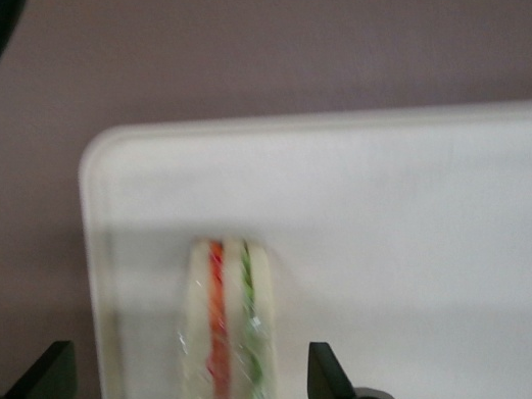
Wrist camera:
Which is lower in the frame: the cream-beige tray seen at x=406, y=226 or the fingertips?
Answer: In the frame, the fingertips appear lower than the cream-beige tray seen at x=406, y=226.
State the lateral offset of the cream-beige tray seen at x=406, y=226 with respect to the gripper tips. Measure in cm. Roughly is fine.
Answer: Best guess: 13 cm right.
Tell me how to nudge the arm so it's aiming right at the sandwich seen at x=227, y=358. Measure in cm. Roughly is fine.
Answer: Shift 1 cm right and 4 cm down.
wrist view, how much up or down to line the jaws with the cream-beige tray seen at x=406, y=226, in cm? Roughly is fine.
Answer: I'd say 3 cm up.
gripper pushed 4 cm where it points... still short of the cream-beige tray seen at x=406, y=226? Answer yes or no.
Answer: yes
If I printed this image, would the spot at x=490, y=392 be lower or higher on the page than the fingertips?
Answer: The spot at x=490, y=392 is lower in the image.
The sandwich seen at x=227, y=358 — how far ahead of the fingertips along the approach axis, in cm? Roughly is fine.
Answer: 6 cm in the pointing direction.
